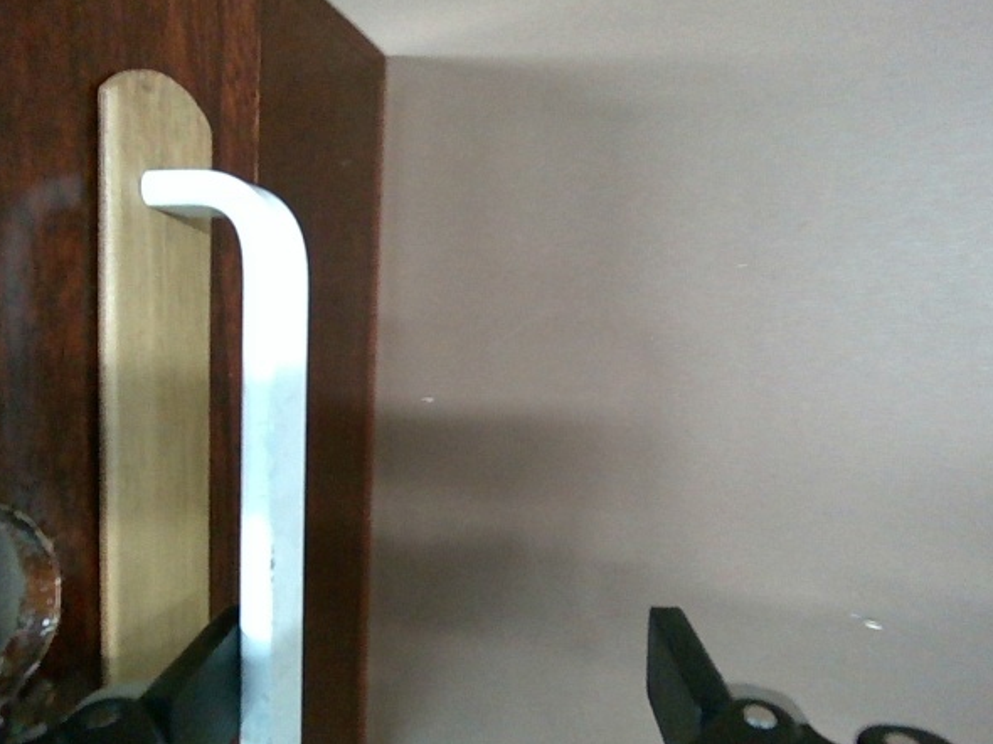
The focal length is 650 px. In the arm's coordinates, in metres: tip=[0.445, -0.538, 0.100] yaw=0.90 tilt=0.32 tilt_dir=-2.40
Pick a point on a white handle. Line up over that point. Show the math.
White handle: pixel (268, 234)
Where the gripper would land: (555, 533)
Gap right in the picture ≈ -0.020 m
Gap up in the picture ≈ 0.095 m
Picture right, in the arm's axes = (cos(yaw), sin(yaw)) = (cos(0.90), sin(0.90)) = (0.622, 0.783)
Picture up, in the arm's axes = (-sin(yaw), cos(yaw)) = (-0.783, 0.622)
Move = gap right * picture right + gap up * picture up = -0.020 * (0.622, 0.783) + 0.095 * (-0.783, 0.622) = (-0.087, 0.043) m
New position = tip + move = (0.445, -0.538) + (-0.087, 0.043) = (0.358, -0.495) m
Distance to move = sqrt((-0.087)^2 + 0.043^2) = 0.097 m
Already lined up (within 0.02 m)? 0.097 >= 0.02, so no
